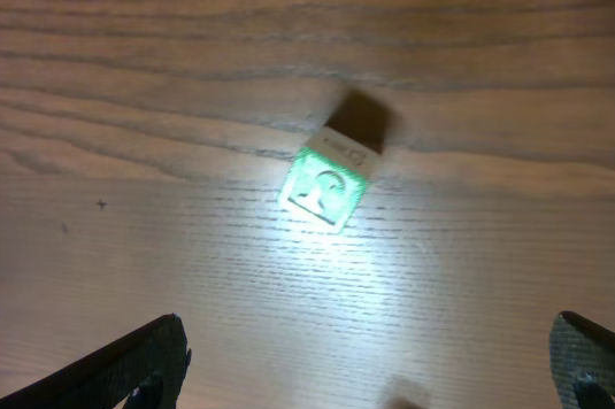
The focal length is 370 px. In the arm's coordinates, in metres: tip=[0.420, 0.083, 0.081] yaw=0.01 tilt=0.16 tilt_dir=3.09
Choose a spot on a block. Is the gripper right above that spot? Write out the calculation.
Block: pixel (331, 172)
Spot straight below the gripper: (394, 201)
Error right in the picture: about -0.022 m
Error up in the picture: about 0.023 m
Picture right, in the arm's axes = (cos(yaw), sin(yaw)) = (cos(0.01), sin(0.01)) = (1.000, 0.010)
Picture up, in the arm's axes = (-sin(yaw), cos(yaw)) = (-0.010, 1.000)
Move = error right * picture right + error up * picture up = -0.022 * (1.000, 0.010) + 0.023 * (-0.010, 1.000) = (-0.022, 0.023) m
Target = tip + move = (0.420, 0.083) + (-0.022, 0.023) = (0.398, 0.106) m
Length of the move = sqrt((-0.022)^2 + 0.023^2) = 0.032 m
Lined up (within 0.02 m)? 0.032 >= 0.02, so no
